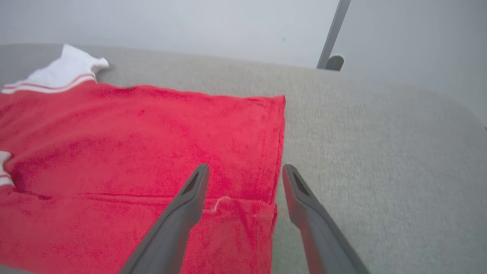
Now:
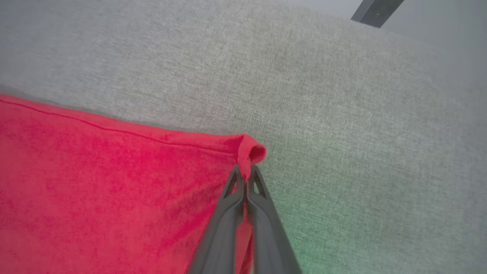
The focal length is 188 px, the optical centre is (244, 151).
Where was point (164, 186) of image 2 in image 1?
[225, 115]
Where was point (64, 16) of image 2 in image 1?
[161, 63]
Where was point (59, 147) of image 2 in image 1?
[171, 104]
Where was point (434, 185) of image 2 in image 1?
[344, 111]
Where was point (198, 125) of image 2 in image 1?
[237, 96]
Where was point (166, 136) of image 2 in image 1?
[224, 99]
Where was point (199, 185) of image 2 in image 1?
[241, 114]
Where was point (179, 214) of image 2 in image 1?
[234, 123]
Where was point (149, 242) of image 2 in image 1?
[221, 133]
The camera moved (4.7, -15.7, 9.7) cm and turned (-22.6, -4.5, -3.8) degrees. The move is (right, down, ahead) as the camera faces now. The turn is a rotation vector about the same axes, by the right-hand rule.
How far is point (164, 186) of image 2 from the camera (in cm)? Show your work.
Same point in image 1: (225, 115)
Lens distortion: small
With the camera's turn undone = (225, 115) rotated by (22.6, 4.5, 3.8) degrees = (244, 26)
Shift in y = 26 − 186 = -160 px
Pixels from centre = 26 − 151 = -125 px
Depth = (focal length × move down − pixels from centre × move ahead) ÷ shift = (188 × (-15.7) − (-125) × 9.7) ÷ (-160) = (-2951.6 − (-1212.5)) ÷ (-160) = -1739.1 ÷ (-160) = 10.9 cm
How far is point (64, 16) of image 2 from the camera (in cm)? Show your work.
Same point in image 1: (161, 63)
Lens distortion: too large to triangulate
Estimated depth ≈ 14.8 cm
